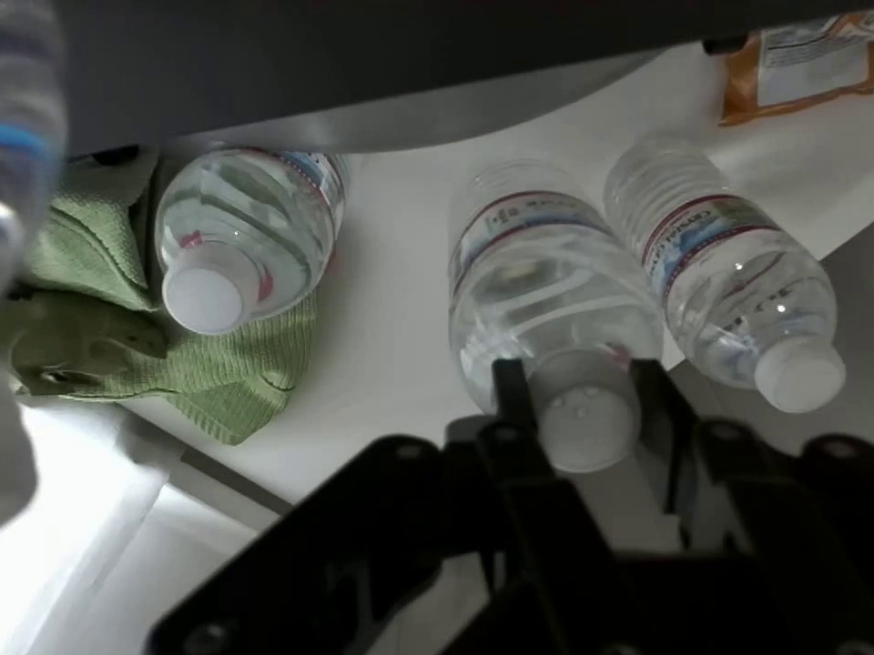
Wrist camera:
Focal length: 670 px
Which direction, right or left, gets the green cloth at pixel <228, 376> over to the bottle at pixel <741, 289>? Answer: Right.
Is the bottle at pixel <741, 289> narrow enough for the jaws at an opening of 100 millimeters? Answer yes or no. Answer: Yes.
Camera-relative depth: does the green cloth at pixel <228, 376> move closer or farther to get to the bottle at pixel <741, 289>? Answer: Closer.
